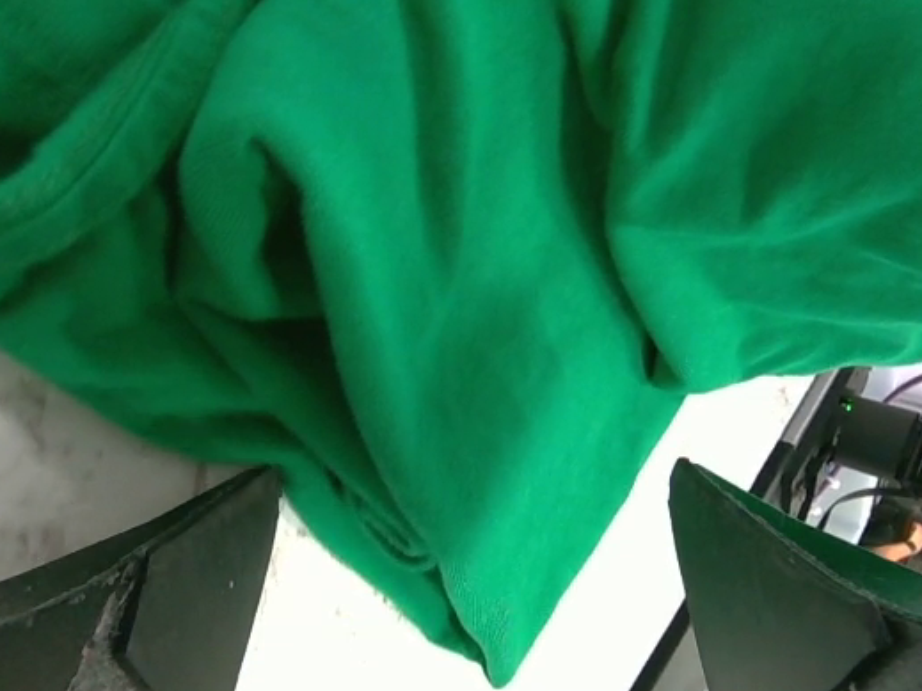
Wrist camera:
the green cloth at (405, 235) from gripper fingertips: 2.2 inches
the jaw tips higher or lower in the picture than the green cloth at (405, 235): lower
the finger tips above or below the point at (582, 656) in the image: above
